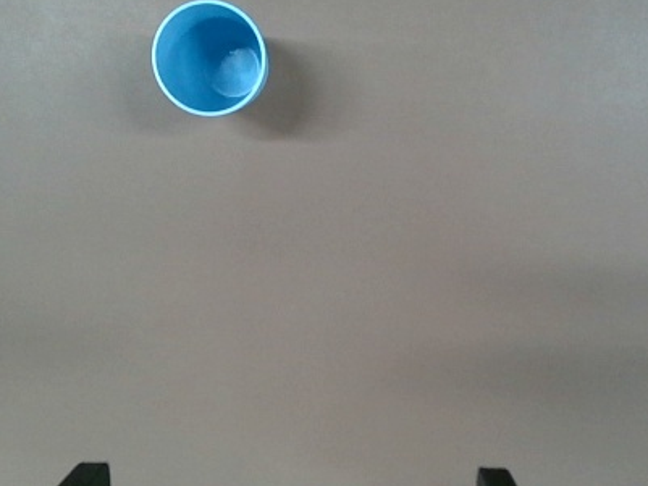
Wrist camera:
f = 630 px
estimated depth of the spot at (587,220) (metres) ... 0.552
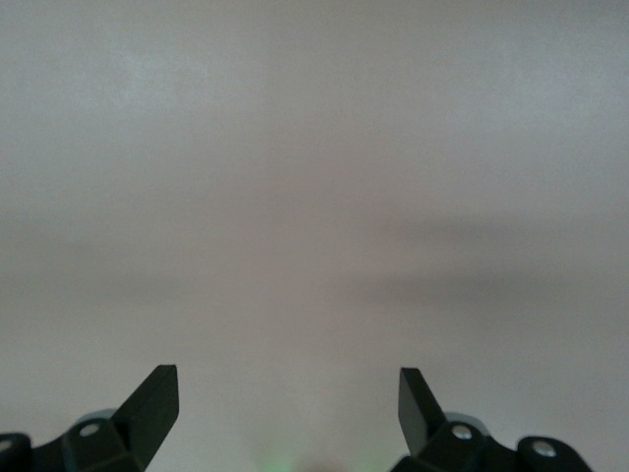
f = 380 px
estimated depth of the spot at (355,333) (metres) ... 0.563
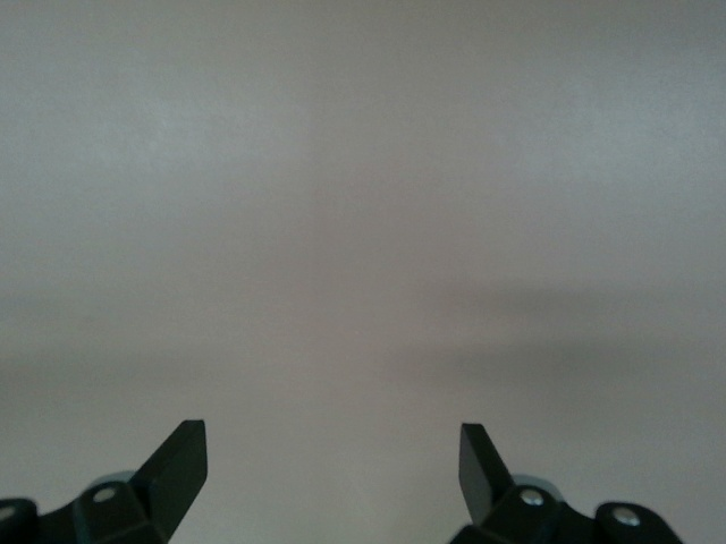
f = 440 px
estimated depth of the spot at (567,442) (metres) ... 0.547
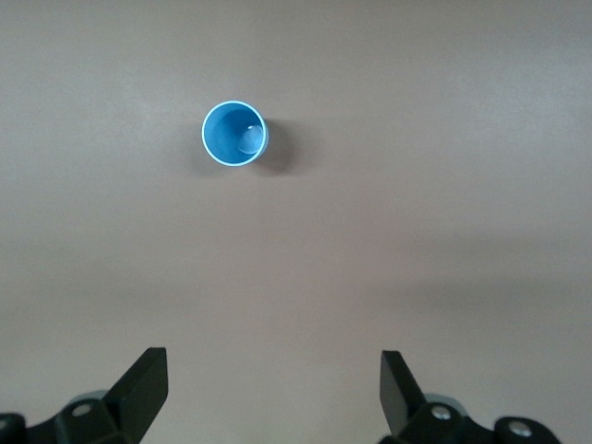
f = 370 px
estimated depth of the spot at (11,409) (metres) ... 0.661
